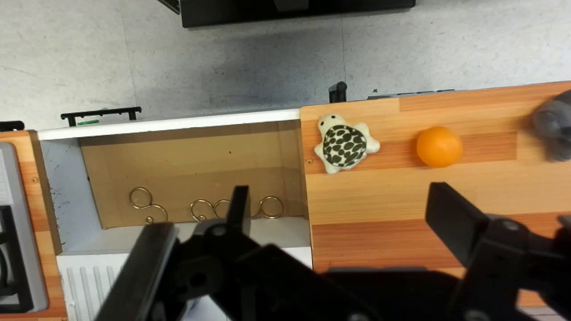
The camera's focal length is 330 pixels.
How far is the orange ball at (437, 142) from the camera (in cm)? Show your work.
Physical size ≈ 4.3 cm
Edge pixels: (435, 126), (442, 167)
Size in pixels = √((442 − 435)² + (167 − 126)²) = 42 px
Depth = focal length × physical size ÷ size in pixels = 330 × 4.3 ÷ 42 = 33.8 cm
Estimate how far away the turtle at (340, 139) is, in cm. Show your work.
Physical size ≈ 6.4 cm
Edge pixels: (325, 115), (357, 164)
Size in pixels = √((357 − 325)² + (164 − 115)²) = 59 px
Depth = focal length × physical size ÷ size in pixels = 330 × 6.4 ÷ 59 = 35.8 cm
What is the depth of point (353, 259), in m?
0.40
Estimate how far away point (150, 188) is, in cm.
50.3
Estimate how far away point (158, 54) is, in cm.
95.4
